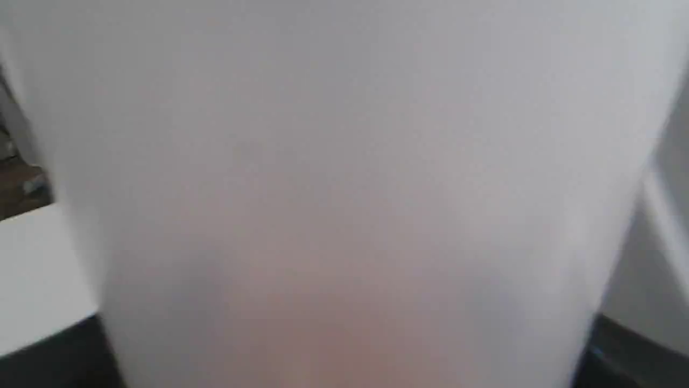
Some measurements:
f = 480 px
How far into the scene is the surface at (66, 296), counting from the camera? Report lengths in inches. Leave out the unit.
24.1
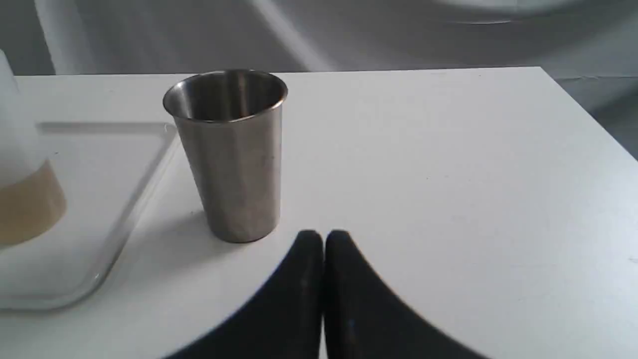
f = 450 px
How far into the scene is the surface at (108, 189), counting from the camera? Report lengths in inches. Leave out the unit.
16.6
